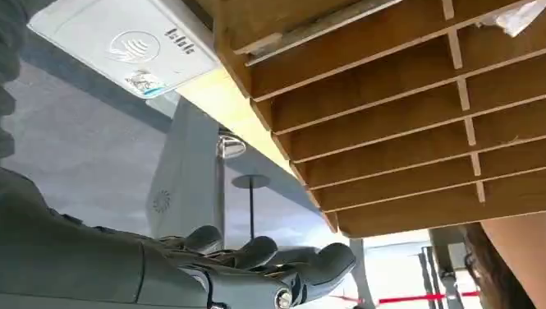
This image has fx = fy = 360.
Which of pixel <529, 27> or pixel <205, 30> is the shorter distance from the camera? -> Pixel <529, 27>.
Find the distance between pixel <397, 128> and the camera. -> About 20.0 cm.
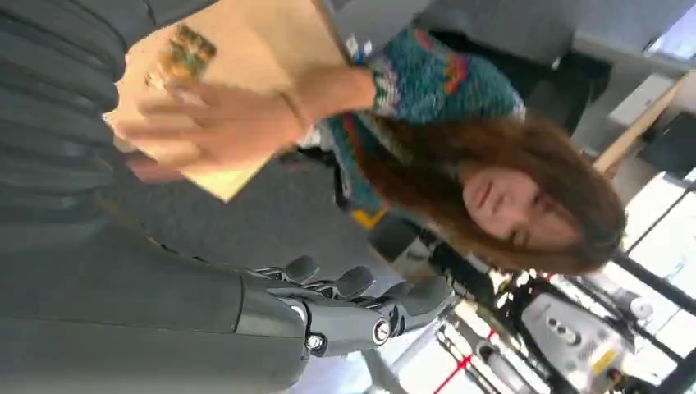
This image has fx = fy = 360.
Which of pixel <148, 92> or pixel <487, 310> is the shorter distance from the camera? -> Pixel <148, 92>.
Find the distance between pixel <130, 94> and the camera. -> About 41.8 cm.
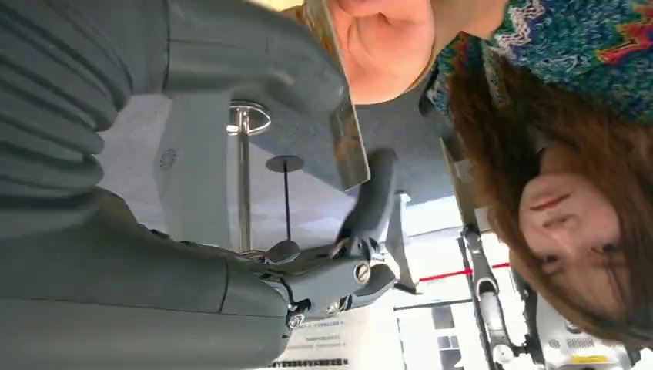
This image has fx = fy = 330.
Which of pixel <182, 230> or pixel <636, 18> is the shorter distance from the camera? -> Pixel <636, 18>.
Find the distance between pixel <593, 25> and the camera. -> About 38.3 cm.
